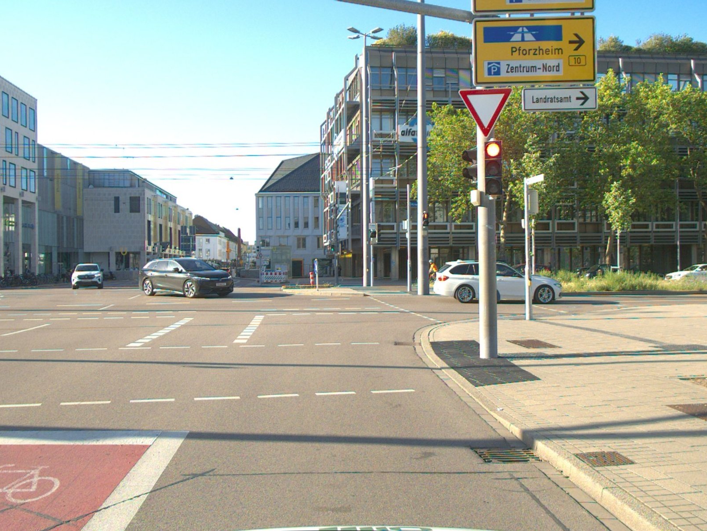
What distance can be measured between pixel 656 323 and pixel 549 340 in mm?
4291

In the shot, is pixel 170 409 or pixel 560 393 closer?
pixel 170 409

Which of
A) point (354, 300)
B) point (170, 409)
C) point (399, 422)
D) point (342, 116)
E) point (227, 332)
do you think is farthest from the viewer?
point (342, 116)

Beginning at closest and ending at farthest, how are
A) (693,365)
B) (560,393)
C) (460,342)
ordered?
(560,393) < (693,365) < (460,342)

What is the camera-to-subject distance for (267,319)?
18.9 m

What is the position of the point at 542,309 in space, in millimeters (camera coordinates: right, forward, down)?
(5977, 22699, 1337)

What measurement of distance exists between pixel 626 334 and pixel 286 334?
6803 millimetres

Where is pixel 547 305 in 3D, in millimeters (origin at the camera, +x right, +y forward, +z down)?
(6579, 24412, 1298)

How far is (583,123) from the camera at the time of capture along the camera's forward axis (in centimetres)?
5918

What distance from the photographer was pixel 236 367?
10149mm

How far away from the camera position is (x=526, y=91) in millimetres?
11117

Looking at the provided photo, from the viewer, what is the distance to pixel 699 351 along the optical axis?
444 inches

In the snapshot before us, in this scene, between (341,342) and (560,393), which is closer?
(560,393)

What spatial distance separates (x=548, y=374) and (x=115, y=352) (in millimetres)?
6952

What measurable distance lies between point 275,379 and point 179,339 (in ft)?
17.1

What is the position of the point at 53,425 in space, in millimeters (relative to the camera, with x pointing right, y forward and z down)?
(-2782, 6566, 1416)

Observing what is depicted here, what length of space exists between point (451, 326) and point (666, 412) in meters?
9.83

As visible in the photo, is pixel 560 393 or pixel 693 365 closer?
pixel 560 393

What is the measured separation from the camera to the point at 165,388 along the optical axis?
28.0 ft

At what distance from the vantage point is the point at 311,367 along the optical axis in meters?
10.3

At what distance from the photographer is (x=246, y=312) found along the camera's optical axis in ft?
69.3

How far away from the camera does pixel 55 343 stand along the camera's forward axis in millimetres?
13099

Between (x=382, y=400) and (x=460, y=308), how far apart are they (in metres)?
15.2
